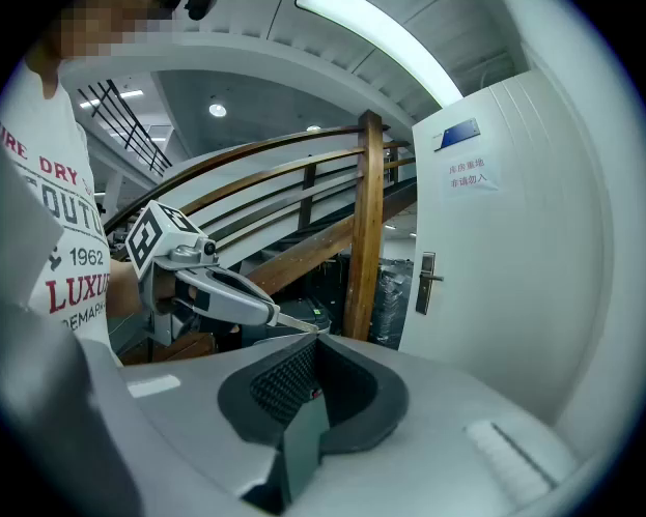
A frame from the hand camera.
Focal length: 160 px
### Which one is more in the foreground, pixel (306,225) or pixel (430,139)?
pixel (430,139)

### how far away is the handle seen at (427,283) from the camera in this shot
About 764 mm.

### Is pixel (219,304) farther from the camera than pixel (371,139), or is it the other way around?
Pixel (371,139).

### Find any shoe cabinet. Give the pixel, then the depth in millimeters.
I don't see the shoe cabinet anywhere in the frame.

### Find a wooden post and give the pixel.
(364,223)

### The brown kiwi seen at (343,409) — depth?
I can't see the brown kiwi here.

